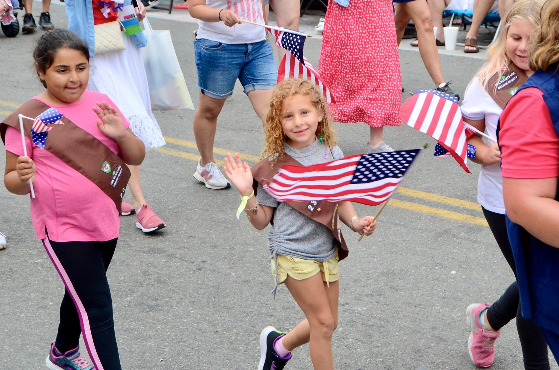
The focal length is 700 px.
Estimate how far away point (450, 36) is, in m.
9.398
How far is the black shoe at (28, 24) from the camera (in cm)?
1117.2
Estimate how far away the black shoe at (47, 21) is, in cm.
1146.9
